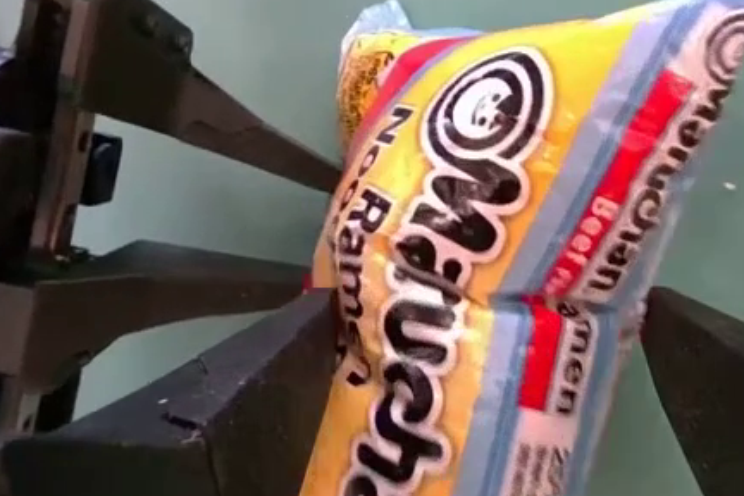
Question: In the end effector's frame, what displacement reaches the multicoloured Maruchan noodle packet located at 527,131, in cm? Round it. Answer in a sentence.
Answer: Move the gripper 0 cm right, 4 cm up and 1 cm back.

